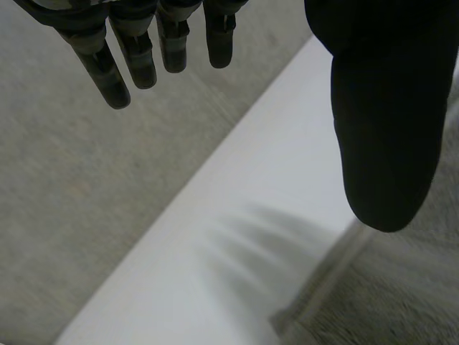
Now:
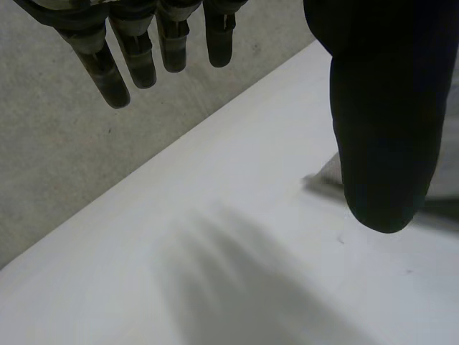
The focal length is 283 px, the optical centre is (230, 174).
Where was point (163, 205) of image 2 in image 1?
[223, 238]
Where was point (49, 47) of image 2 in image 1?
[55, 89]
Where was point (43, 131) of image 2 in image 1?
[67, 182]
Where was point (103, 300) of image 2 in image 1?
out of view
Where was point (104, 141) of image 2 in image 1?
[133, 177]
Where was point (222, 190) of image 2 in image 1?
[297, 207]
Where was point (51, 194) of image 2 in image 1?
[90, 248]
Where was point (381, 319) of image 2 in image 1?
out of view
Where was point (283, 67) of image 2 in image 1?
[305, 51]
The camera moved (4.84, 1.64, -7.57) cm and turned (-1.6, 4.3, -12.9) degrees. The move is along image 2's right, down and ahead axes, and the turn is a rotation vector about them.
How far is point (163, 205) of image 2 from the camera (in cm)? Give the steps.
Same point in image 1: (223, 238)
Lens distortion: small
Corrected for the turn = (223, 238) rotated by (1.6, -4.3, 12.9) degrees = (189, 225)
Disparity in x = 189 − 163 = 26 px
Pixels from centre = 189 − 230 = -41 px
Depth = (focal length × move right − pixels from centre × move ahead) ÷ disparity = (283 × 4.84 − (-41) × (-7.57)) ÷ 26 = (1369.72 − 310.37) ÷ 26 = 1059.35 ÷ 26 = 40.7 cm
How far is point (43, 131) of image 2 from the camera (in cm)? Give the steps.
Same point in image 1: (67, 182)
Lens distortion: small
Corrected for the turn = (67, 182) rotated by (1.6, -4.3, 12.9) degrees = (41, 133)
Disparity in x = 41 − 43 = -2 px, too small to triangulate
Depth ≈ 53.9 cm
